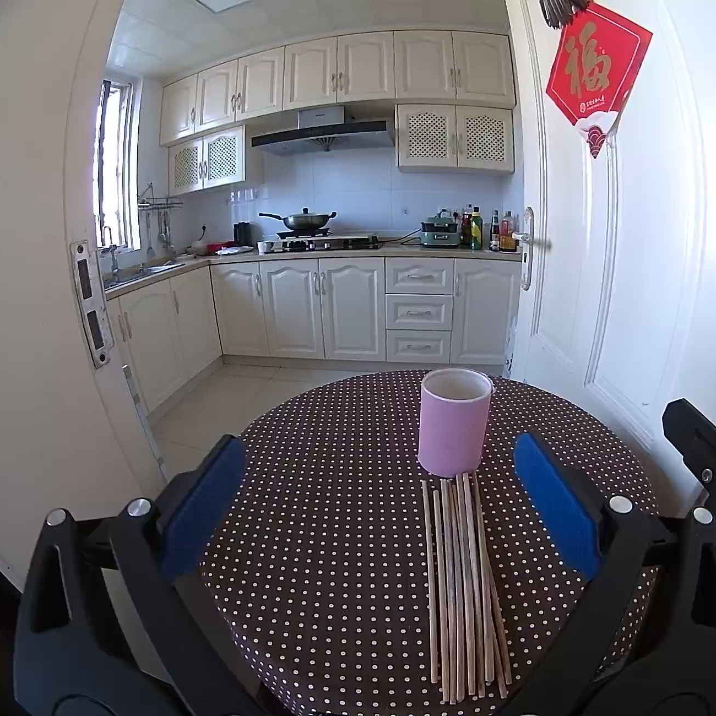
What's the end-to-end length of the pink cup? around 5 in
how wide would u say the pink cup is around 3 in
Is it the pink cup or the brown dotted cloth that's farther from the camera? the pink cup
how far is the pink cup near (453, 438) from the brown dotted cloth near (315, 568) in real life around 7 in
